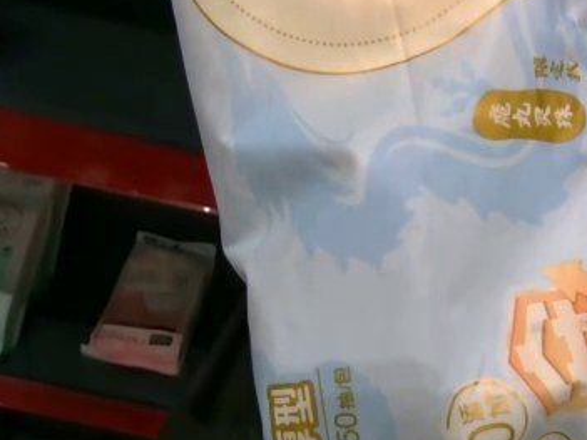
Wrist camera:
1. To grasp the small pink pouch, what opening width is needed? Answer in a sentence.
It measures about 4.5 inches.
